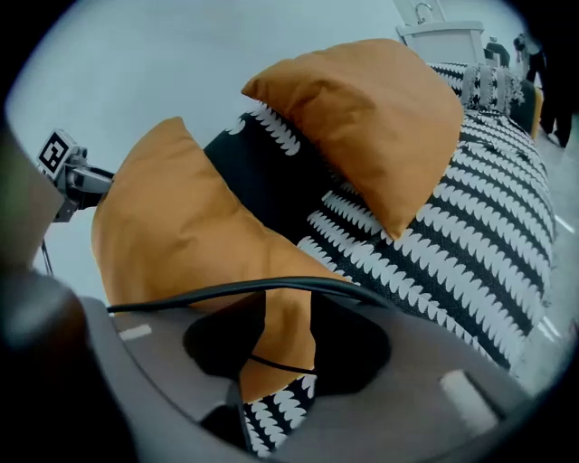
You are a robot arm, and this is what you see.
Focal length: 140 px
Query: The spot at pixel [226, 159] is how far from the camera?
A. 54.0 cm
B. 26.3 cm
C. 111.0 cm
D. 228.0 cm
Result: B.
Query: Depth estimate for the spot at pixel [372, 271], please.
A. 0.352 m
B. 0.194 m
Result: B.
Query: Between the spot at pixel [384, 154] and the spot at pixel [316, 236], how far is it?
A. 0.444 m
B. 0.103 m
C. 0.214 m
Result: C.
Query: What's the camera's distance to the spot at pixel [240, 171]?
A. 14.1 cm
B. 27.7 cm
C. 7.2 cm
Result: B.
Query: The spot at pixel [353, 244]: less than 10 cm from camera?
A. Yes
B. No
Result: B.
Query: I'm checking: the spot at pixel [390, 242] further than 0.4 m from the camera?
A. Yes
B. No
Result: B.
